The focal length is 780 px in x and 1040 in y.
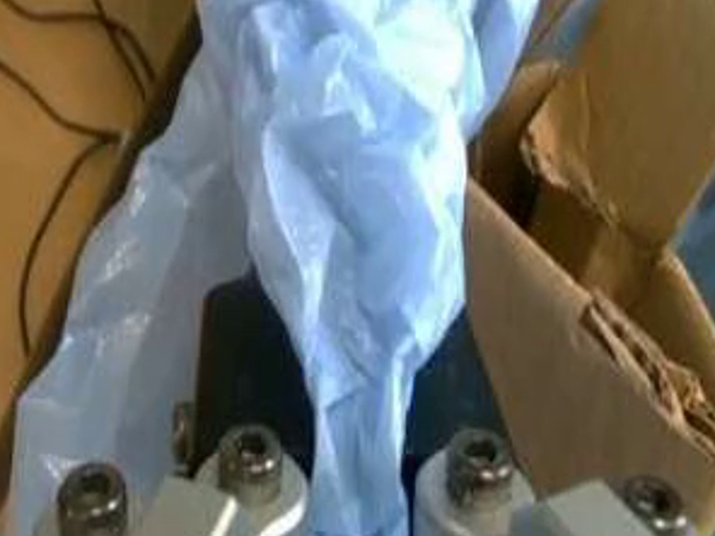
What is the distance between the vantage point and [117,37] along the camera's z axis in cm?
108.9

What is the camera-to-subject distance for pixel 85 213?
3.158 ft

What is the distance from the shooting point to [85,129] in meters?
1.01

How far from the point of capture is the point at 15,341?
2.823ft

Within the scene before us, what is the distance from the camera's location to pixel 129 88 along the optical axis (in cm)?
107.0
